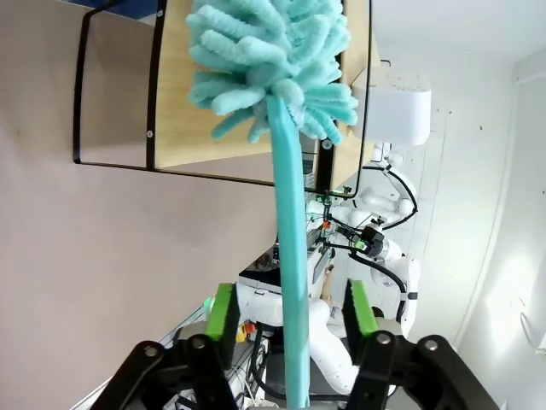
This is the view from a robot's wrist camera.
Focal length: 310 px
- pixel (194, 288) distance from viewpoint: 0.69 m
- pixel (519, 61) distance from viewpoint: 2.22 m
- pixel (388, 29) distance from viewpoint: 2.61 m
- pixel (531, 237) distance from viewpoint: 2.06 m
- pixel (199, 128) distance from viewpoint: 0.35 m
